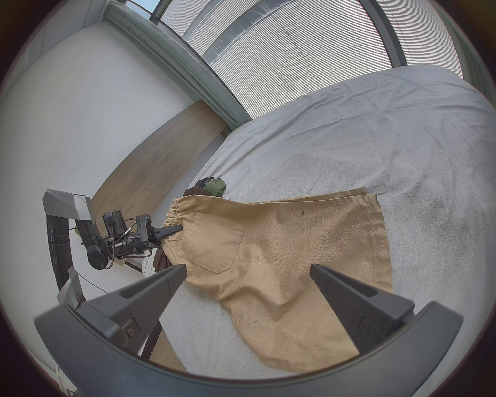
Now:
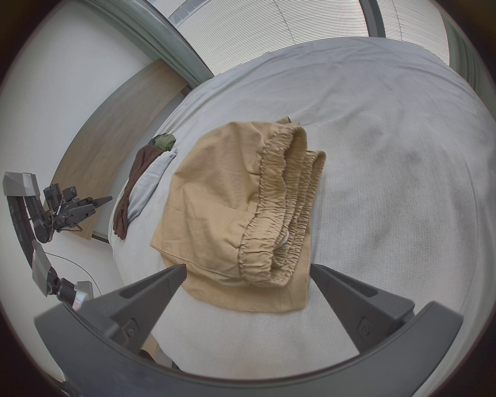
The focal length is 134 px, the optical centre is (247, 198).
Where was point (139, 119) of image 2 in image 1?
[183, 157]
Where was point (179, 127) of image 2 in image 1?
[227, 172]
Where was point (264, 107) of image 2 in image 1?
[330, 167]
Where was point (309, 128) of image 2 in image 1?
[383, 198]
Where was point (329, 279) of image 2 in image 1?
on the gripper
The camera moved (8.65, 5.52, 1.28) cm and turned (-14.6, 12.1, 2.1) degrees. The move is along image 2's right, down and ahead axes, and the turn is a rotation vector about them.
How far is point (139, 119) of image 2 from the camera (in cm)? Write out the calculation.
Same point in image 1: (183, 157)
Lens distortion: too large to triangulate
Estimated depth ≈ 72.4 cm
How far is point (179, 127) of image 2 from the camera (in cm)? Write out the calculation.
Same point in image 1: (227, 172)
Lens distortion: too large to triangulate
Estimated depth ≈ 53.9 cm
